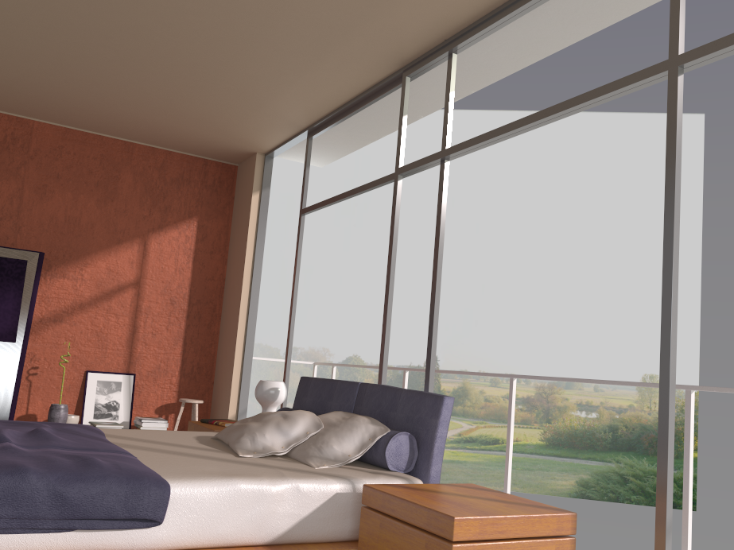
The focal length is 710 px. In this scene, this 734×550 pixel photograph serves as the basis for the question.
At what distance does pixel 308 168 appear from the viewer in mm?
6406

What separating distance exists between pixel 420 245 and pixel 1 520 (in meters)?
22.1

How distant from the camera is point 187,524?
260 cm

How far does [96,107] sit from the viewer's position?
6.34m

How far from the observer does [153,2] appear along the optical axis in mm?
4372

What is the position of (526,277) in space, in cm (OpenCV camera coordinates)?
(530, 9, 2328)

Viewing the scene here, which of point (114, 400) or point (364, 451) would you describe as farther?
point (114, 400)

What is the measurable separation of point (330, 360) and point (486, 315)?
18.0ft

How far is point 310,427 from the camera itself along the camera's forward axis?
356 centimetres

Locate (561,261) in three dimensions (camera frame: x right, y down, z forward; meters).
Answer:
(6.40, -0.43, 23.16)

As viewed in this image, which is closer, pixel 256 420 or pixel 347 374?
pixel 256 420

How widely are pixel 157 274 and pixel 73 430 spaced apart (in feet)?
12.2

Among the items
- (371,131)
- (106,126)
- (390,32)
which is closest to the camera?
(390,32)

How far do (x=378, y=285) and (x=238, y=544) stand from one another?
21461 millimetres

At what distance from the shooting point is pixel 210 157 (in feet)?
24.9

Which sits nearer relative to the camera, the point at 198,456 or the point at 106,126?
the point at 198,456

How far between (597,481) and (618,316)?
5.23 meters

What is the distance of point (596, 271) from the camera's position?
2291cm

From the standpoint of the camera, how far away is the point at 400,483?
10.0ft

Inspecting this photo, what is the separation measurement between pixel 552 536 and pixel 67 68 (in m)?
4.92

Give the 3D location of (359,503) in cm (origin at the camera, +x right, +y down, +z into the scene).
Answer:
(-3, 96, 295)

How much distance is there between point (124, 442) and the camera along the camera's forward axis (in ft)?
11.7

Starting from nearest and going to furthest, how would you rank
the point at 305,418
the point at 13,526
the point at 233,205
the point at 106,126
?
1. the point at 13,526
2. the point at 305,418
3. the point at 106,126
4. the point at 233,205
